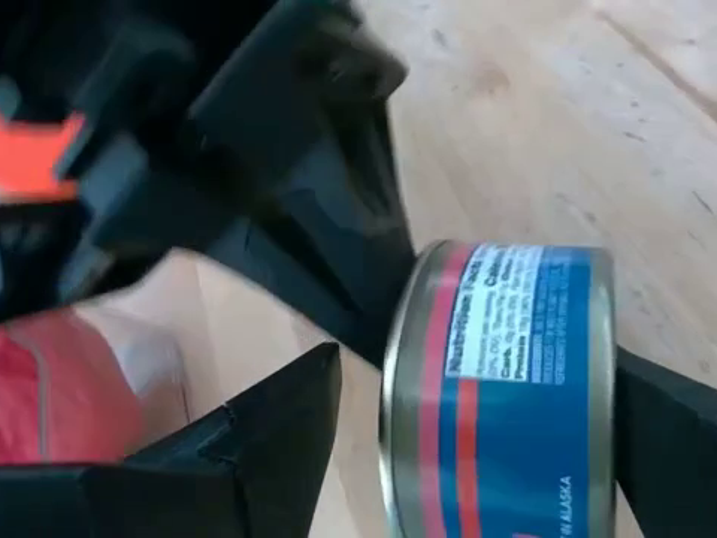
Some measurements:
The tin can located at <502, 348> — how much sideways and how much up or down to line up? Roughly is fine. 1 centimetre right / 1 centimetre up
